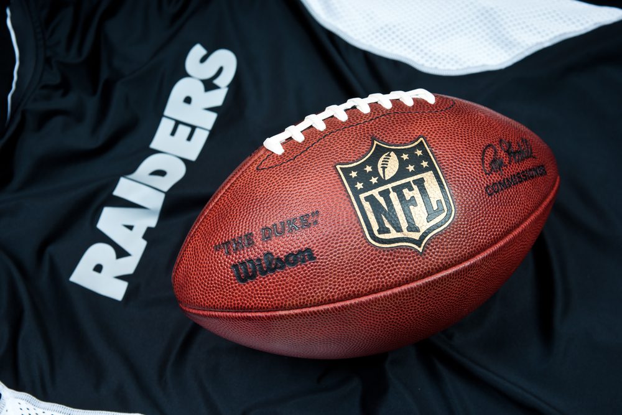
Q1. Work out which of the spot at (20, 308) and the white football lace is closer to the camera.
A: the white football lace B: the spot at (20, 308)
A1. A: the white football lace

Q2. How far is the spot at (125, 177) from me, looking through this camera?
A: 2.495 m B: 0.337 m C: 1.280 m D: 0.657 m
A2. D: 0.657 m

Q3. How far does the football at (368, 226) lie from the point of view of this shot?
A: 0.968 m B: 0.456 m
A3. B: 0.456 m

Q4. What's the depth to the spot at (608, 321)?
A: 0.575 m B: 0.405 m
A4. A: 0.575 m

Q5. camera to the spot at (570, 200) distance pls
A: 0.640 m B: 1.031 m C: 2.674 m D: 1.660 m
A5. A: 0.640 m

